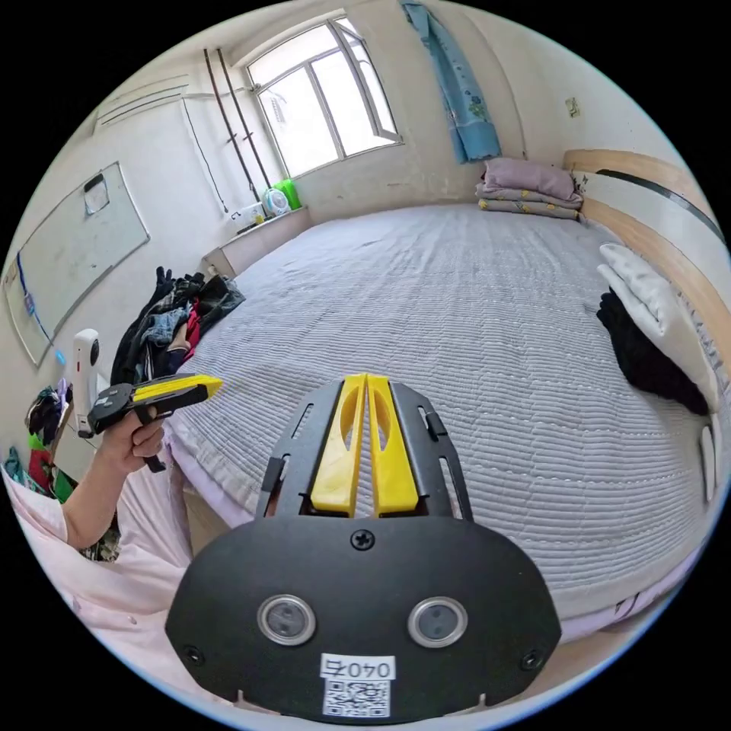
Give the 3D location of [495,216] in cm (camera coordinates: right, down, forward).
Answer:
(75.8, -92.9, 91.4)

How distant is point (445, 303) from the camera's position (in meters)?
0.442

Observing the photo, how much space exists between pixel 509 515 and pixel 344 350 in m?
0.375

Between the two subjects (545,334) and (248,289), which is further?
(248,289)

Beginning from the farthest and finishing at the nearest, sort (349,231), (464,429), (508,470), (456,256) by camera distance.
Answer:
(349,231) > (456,256) > (464,429) > (508,470)

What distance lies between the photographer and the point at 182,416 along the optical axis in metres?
0.428

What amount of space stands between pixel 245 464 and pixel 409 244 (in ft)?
3.085

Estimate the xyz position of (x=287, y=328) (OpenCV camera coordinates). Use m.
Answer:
(-0.216, -0.123, 0.545)

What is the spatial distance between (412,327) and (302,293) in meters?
0.464

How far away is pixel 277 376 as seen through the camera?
0.417m

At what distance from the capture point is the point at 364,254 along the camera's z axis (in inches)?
32.53

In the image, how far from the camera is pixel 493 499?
0.185m

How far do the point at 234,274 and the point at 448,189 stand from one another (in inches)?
78.46

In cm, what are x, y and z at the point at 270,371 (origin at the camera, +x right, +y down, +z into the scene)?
(-21.0, -0.6, 43.5)

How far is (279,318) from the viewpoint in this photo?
0.603m

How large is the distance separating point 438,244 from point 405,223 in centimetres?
55.0

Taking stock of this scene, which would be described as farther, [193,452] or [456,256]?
[456,256]

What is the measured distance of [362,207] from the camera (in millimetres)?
1776

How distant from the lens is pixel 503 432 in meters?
0.230

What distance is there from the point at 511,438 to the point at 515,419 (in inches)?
1.11

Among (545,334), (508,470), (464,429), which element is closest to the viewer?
(508,470)

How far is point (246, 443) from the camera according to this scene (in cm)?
32.1

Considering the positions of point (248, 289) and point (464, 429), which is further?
point (248, 289)
